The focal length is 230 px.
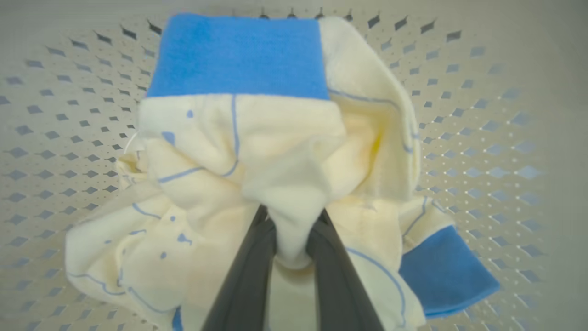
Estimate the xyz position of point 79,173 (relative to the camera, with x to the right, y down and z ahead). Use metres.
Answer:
(-0.158, 0.011, 0.162)

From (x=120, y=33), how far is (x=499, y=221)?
1.187ft

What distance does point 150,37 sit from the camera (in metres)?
0.126

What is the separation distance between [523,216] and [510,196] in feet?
0.101

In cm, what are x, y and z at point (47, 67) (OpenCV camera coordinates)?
(-14.3, -5.3, 12.4)

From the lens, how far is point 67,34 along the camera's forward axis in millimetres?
114

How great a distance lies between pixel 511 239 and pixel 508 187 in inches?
2.34

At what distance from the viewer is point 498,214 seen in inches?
9.16

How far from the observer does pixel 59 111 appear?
14.4 cm

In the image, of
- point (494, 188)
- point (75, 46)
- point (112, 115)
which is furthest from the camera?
point (494, 188)

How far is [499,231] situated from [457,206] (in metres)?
0.060

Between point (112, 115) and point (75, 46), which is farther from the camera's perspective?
point (112, 115)

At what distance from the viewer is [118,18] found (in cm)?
11.2

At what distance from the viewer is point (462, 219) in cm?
22.9

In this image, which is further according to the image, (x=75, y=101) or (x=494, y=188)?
(x=494, y=188)

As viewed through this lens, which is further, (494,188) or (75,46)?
(494,188)

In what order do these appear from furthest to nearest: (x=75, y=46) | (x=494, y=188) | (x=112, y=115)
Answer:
(x=494, y=188)
(x=112, y=115)
(x=75, y=46)

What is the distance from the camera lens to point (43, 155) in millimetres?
141

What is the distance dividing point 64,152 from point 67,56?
2.71 inches

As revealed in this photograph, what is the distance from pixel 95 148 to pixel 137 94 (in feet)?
0.176

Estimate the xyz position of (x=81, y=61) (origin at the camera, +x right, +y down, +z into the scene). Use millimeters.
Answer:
(-129, -59, 132)

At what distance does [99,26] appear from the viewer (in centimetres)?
11.5

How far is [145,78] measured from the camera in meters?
0.157
